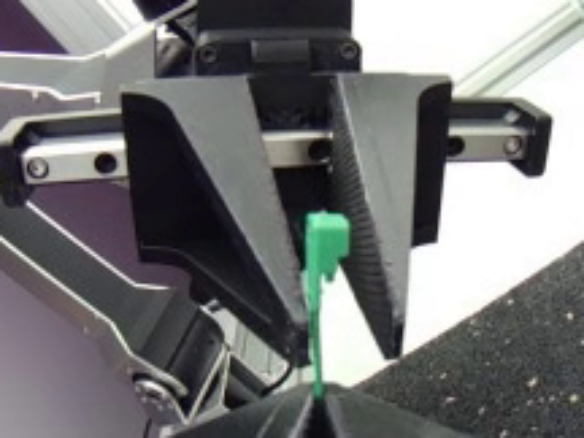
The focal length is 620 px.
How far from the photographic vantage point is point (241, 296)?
0.141 metres

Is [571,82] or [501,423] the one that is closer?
[501,423]

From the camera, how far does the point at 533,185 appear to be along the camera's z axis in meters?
0.537

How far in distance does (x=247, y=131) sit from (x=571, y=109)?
0.547 meters

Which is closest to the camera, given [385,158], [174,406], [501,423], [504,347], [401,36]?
[385,158]

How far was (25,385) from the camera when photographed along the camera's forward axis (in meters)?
1.475

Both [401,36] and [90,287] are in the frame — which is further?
[401,36]

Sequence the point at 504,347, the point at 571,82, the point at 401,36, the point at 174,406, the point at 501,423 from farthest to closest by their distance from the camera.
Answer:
the point at 401,36, the point at 571,82, the point at 174,406, the point at 504,347, the point at 501,423

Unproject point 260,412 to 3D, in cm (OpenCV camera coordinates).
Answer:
(-0.5, 2.8, 8.7)

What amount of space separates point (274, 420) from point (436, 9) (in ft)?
2.387

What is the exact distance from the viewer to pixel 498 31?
73.1cm

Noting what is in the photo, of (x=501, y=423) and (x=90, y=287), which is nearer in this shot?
(x=501, y=423)

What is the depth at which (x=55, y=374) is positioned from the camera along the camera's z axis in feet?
5.170

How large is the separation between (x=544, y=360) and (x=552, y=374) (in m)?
0.015

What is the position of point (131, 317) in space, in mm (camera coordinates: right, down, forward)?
(-122, 74, 451)

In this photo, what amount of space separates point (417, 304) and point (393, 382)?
9.5cm

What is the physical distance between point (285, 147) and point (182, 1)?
99mm

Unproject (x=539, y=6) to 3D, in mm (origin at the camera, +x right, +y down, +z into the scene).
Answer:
(314, -275, 712)

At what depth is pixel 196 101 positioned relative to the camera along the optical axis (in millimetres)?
141

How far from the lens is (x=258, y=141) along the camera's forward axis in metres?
0.132

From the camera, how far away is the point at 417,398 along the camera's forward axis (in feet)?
1.398

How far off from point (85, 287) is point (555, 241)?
0.368 metres

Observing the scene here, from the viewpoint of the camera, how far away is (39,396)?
4.898 feet
